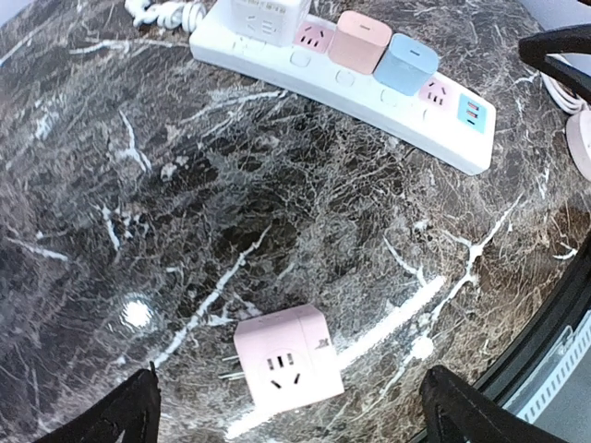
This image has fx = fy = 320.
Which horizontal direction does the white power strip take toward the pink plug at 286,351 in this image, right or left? left
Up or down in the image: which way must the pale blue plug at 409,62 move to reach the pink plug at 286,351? down
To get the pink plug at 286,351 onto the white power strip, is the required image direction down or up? up
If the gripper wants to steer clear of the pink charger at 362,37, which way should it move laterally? left
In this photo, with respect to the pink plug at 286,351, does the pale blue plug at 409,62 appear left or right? right
